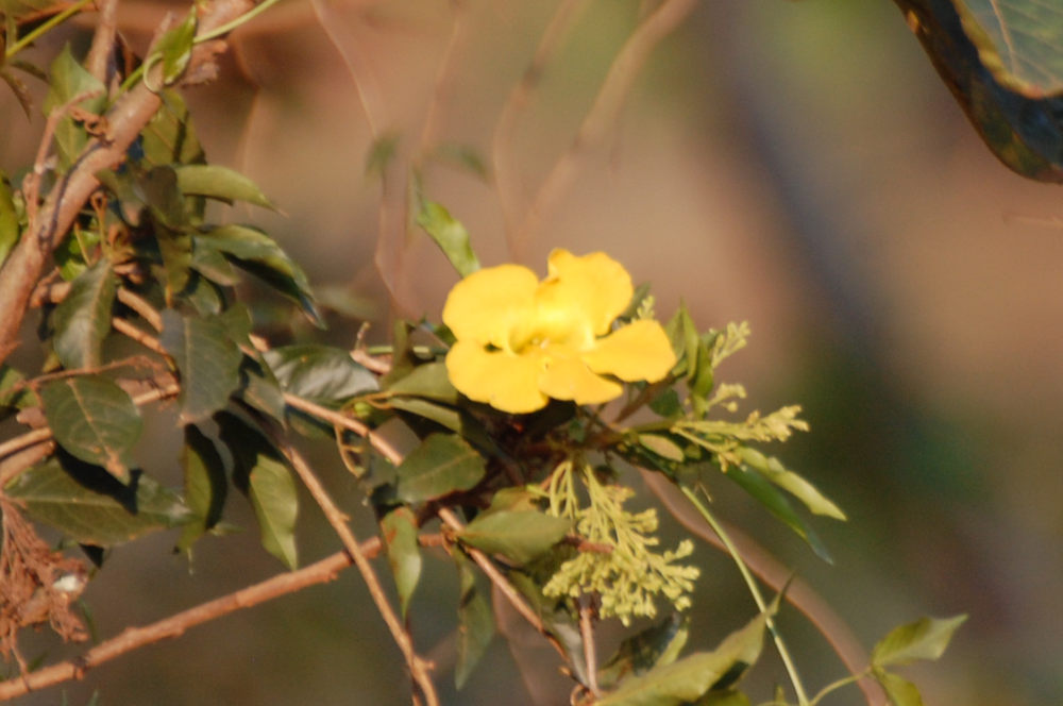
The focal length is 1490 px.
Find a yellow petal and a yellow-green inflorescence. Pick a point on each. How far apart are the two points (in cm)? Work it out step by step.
Yellow petal: pixel (496, 377), depth ≈ 44.7 cm
Yellow-green inflorescence: pixel (616, 550), depth ≈ 45.0 cm
Difference in the image plane ≈ 6.3 cm
Depth difference = 45.0 - 44.7 = 0.3 cm
Distance = sqrt(difference in the image plane^2 + depth difference^2) = sqrt(6.3^2 + 0.3^2) = 6.3 cm
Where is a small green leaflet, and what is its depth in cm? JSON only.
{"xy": [264, 485], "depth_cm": 49.9}
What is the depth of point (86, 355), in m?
0.460
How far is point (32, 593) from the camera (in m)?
0.471
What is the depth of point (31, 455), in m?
0.469
